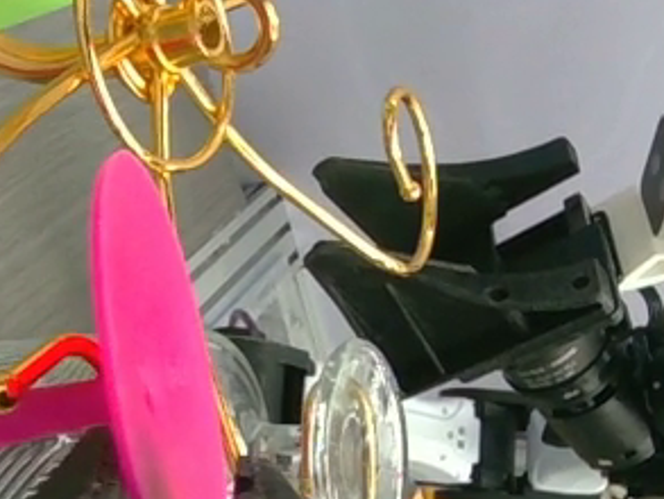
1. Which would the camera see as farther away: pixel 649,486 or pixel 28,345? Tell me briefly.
I think pixel 28,345.
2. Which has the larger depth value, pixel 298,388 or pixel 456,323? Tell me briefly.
Pixel 298,388 is further away.
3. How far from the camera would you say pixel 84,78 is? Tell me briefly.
The depth is 7.4 inches.
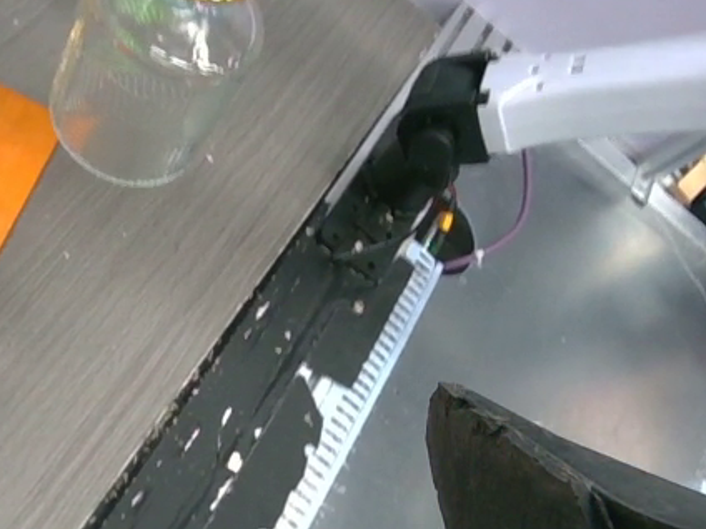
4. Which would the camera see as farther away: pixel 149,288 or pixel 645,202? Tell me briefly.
I think pixel 645,202.
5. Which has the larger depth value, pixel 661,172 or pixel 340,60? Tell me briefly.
Pixel 661,172 is further away.
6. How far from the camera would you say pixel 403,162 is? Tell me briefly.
The depth is 24.6 inches.
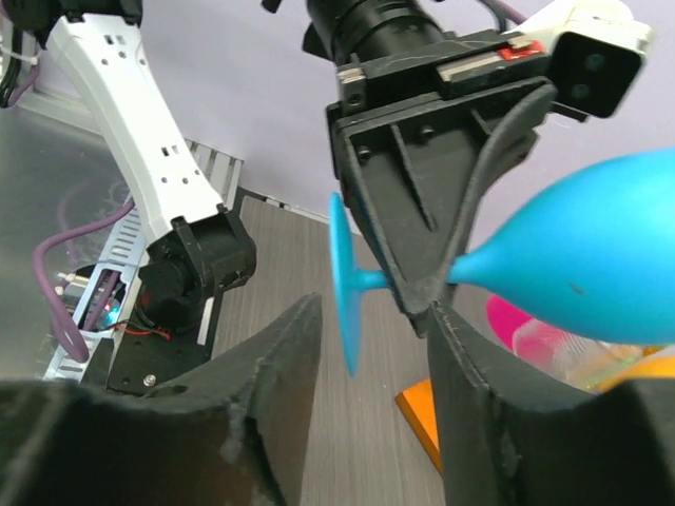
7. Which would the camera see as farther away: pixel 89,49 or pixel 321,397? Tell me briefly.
I think pixel 321,397.
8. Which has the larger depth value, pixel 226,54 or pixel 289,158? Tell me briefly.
Pixel 289,158 is further away.
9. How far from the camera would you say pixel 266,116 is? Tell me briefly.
The depth is 27.3 inches.
